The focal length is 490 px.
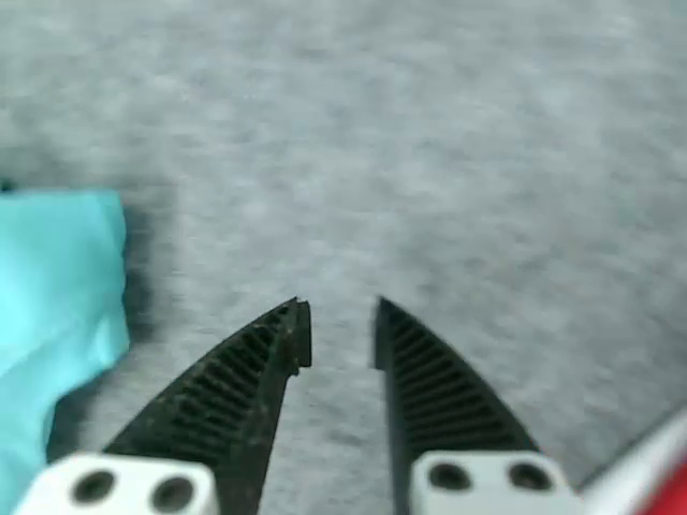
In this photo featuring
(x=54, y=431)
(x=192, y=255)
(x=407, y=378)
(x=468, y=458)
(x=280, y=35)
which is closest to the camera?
(x=468, y=458)

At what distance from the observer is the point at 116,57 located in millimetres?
137

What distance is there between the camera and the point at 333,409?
0.592 feet

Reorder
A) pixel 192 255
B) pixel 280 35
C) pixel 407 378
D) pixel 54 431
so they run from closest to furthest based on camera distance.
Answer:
pixel 407 378, pixel 280 35, pixel 192 255, pixel 54 431

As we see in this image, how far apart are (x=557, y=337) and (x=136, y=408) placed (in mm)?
154

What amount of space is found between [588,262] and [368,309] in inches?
2.85

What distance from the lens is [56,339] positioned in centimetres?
13.8

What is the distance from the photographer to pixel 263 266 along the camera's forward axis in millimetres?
159

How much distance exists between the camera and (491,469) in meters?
0.076

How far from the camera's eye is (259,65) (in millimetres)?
137

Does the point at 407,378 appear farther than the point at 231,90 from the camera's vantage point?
No

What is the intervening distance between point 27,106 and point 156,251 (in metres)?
0.055

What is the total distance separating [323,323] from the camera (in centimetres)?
16.7

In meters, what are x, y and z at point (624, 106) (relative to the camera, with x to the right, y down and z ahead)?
(0.081, -0.041, 0.139)

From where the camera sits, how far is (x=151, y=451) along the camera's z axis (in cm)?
8.1

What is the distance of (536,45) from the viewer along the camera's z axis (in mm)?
134

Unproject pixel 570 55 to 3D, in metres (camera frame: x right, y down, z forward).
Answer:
(0.064, -0.054, 0.135)

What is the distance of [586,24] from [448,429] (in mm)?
113

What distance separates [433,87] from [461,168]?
2.5 cm

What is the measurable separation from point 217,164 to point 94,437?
12.0 centimetres

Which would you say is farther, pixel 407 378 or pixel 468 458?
pixel 407 378

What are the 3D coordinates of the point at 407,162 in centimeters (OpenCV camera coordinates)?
(2.1, -2.7, 14.6)

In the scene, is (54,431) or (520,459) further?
(54,431)
